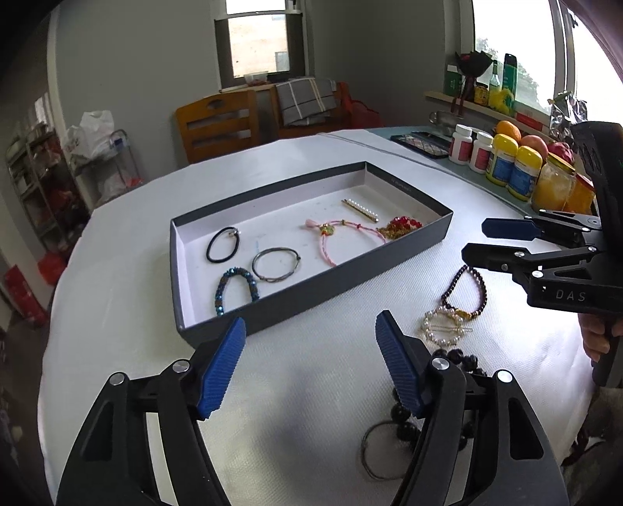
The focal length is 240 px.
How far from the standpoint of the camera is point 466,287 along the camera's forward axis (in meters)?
0.210

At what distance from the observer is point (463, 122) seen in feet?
1.978

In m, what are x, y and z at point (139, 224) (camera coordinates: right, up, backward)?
(-0.299, 0.057, -0.336)

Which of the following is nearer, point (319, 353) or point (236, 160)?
point (319, 353)

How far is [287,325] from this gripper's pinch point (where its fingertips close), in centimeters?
7.2

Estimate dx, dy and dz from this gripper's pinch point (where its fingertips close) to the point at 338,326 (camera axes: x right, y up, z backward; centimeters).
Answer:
(2.2, -2.2, -6.2)

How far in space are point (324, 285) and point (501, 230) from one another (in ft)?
0.550

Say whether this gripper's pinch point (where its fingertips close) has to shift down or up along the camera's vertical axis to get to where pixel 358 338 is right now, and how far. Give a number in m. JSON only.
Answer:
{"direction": "down", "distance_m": 0.031}

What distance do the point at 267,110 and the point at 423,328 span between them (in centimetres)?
122.3

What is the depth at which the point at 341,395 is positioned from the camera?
0.149 metres

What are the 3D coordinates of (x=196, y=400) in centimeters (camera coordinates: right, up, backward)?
(-3.6, -4.5, -6.0)

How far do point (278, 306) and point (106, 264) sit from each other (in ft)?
0.992

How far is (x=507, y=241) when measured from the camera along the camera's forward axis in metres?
0.256

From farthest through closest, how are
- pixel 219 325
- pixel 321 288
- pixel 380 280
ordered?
pixel 380 280 → pixel 321 288 → pixel 219 325

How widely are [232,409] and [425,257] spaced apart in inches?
9.39

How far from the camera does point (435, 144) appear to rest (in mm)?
528

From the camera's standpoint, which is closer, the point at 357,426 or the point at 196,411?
the point at 196,411

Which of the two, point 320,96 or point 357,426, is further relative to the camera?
point 320,96

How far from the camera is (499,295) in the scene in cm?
19.6

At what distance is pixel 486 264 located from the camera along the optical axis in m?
0.132

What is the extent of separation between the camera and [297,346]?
0.181 meters

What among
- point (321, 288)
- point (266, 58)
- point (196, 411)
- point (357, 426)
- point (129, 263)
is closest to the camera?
point (196, 411)

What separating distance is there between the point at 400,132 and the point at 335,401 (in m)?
0.733

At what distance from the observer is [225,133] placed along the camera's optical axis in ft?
3.365

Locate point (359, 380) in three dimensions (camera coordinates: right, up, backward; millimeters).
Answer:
(35, -90, -157)

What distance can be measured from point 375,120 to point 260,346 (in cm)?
121.4

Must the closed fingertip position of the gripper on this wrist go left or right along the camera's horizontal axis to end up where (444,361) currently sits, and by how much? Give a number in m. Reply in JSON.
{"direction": "right", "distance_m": 0.048}
